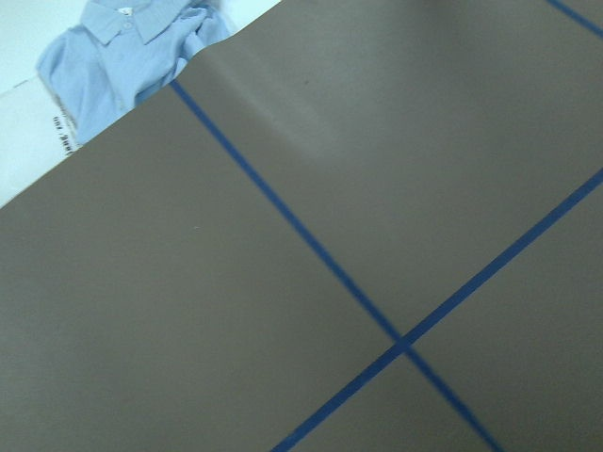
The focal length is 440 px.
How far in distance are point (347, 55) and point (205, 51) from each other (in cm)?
17.3

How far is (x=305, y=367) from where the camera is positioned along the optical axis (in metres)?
0.413

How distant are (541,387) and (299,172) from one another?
304 mm

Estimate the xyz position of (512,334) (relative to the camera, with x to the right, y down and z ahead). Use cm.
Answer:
(19.0, 9.6, 39.6)

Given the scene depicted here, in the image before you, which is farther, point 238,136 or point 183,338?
point 238,136

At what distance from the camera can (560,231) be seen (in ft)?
1.363

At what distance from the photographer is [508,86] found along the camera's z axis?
466 millimetres

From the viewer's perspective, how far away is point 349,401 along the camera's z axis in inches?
15.70

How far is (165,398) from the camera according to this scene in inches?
16.62

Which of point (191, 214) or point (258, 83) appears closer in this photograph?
point (191, 214)

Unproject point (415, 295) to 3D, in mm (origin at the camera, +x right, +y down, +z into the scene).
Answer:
(108, 64, 418)

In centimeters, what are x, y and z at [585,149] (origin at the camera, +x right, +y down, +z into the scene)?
(28.2, -7.9, 43.4)

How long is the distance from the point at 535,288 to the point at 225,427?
1.032 feet

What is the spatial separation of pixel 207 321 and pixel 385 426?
0.194 m

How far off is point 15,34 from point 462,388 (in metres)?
0.847

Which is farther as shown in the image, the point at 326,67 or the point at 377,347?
the point at 326,67

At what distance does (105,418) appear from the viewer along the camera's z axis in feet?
1.392

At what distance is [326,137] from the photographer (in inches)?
18.90

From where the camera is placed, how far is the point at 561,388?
1.239 ft

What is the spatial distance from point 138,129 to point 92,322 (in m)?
0.224

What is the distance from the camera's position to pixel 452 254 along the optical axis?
0.424 m
